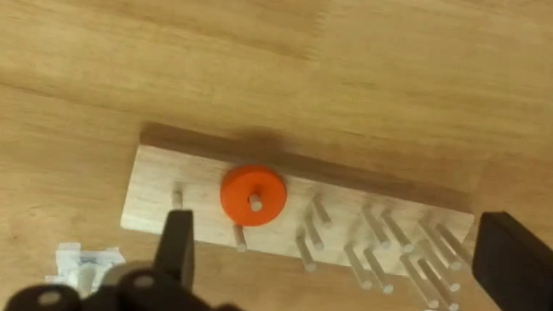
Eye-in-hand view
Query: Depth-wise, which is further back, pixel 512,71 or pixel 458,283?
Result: pixel 458,283
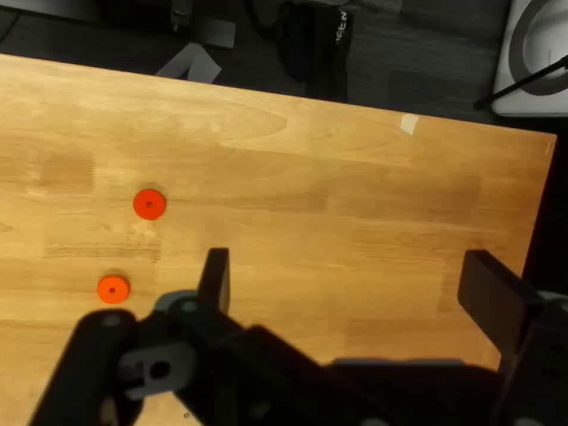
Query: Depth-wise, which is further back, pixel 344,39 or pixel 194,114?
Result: pixel 344,39
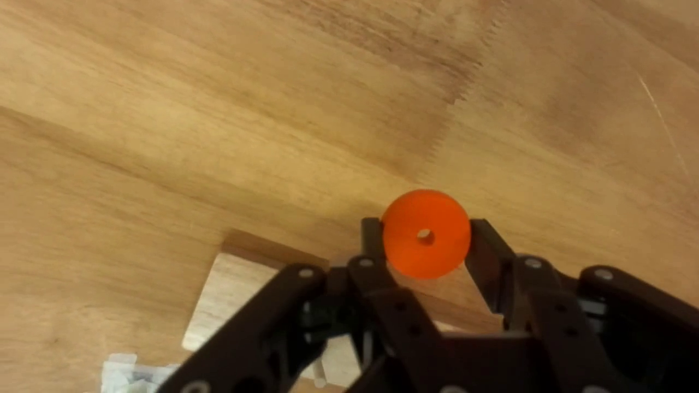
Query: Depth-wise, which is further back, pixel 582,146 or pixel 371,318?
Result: pixel 582,146
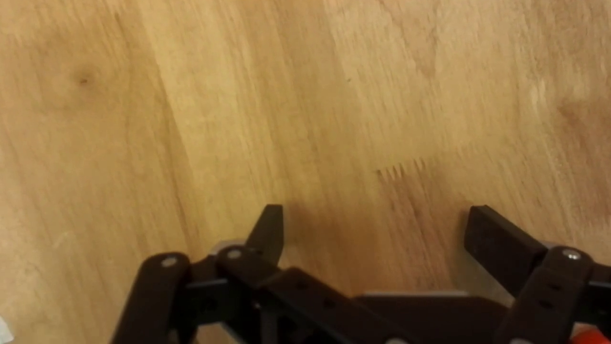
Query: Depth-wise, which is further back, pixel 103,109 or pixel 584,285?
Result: pixel 103,109
